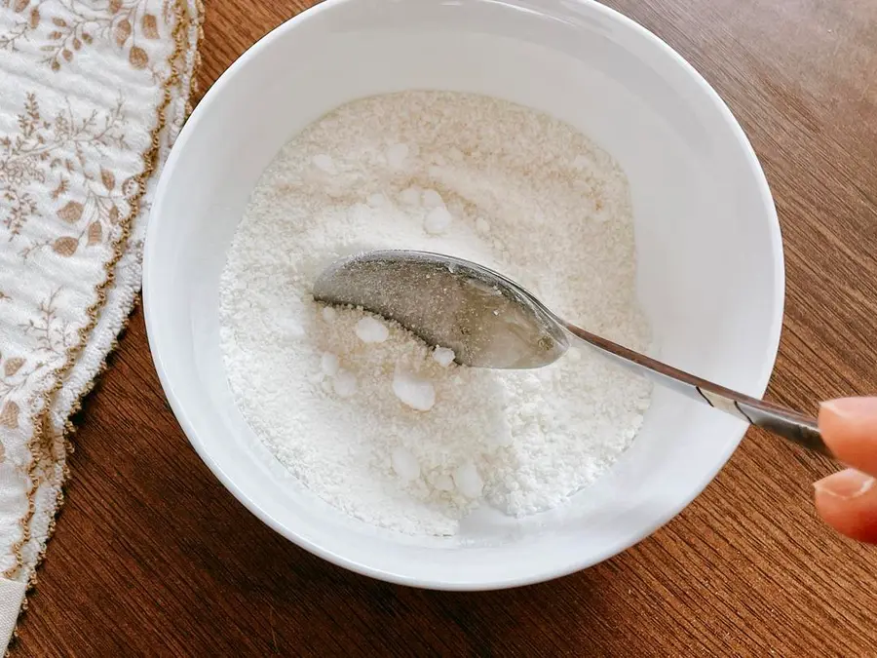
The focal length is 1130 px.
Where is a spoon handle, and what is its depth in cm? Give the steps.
Pixel: (715, 394)
Edge pixels: (561, 324), (830, 450)
Apparent size = √((830 - 561)² + (450 - 324)²) = 297 px
Real size ≈ 5.8 cm
Distance from the camera = focal length · real size / apparent size = 1130 · 5.8 / 297 = 22.1 cm
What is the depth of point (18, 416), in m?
0.29
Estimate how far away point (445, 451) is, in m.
0.28
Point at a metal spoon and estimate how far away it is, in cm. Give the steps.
Pixel: (513, 329)
Edge pixels: (329, 266), (828, 449)
Apparent size = √((828 - 329)² + (449 - 266)²) = 531 px
Real size ≈ 13.0 cm
Distance from the camera = focal length · real size / apparent size = 1130 · 13.0 / 531 = 27.7 cm
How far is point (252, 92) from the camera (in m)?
0.27
